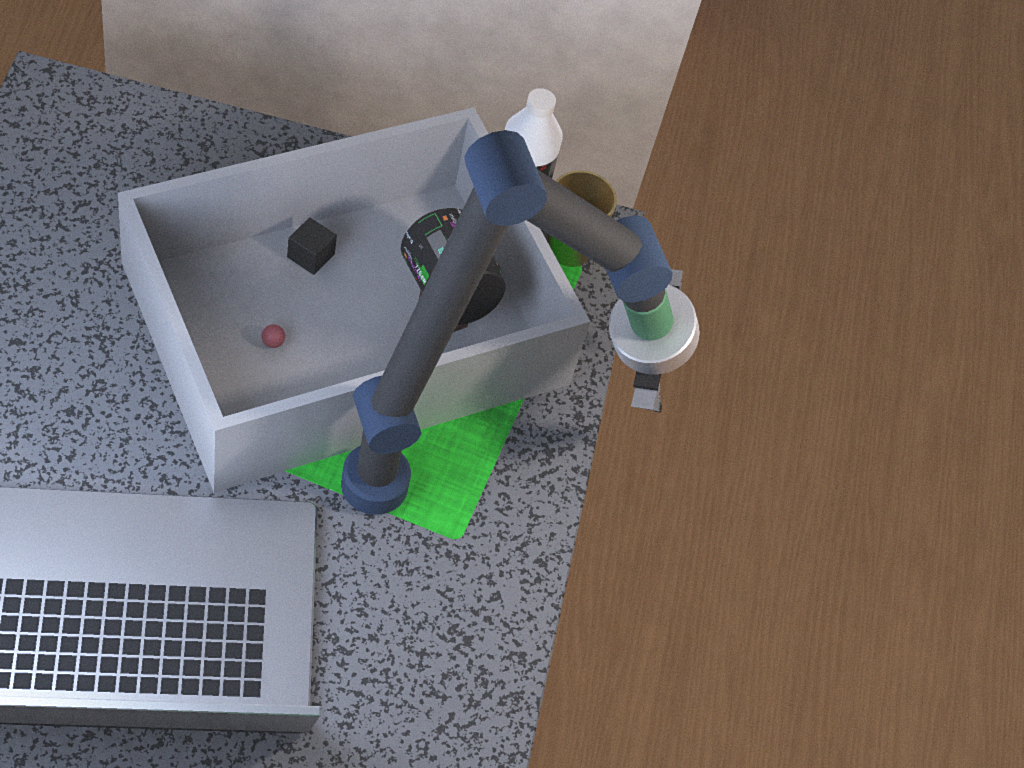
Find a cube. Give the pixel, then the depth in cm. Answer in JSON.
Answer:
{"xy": [311, 246], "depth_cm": 192.5}

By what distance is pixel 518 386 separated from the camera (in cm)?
187.9

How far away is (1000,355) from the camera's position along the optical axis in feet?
9.49

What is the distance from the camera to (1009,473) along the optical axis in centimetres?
276.9

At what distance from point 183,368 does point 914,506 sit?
1.35m

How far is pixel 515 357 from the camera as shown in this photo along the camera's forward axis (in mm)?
1823

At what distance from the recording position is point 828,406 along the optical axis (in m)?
2.79

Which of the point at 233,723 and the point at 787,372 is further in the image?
the point at 787,372

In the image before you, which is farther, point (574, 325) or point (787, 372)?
point (787, 372)

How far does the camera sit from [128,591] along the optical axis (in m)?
1.71

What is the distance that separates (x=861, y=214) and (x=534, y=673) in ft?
4.94

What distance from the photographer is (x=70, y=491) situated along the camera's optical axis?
1756 millimetres

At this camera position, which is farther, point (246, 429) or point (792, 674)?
point (792, 674)

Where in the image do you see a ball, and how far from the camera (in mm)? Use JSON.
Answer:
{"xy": [273, 336], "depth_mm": 1872}

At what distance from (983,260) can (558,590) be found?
1476 millimetres

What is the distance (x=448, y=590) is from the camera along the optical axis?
1772 millimetres

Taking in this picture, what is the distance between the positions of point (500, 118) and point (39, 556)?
99.3 cm

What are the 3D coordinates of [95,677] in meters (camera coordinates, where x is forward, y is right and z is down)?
(1.656, -0.385, 0.272)

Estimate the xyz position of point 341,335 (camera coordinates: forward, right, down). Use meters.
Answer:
(1.913, -0.182, -0.052)
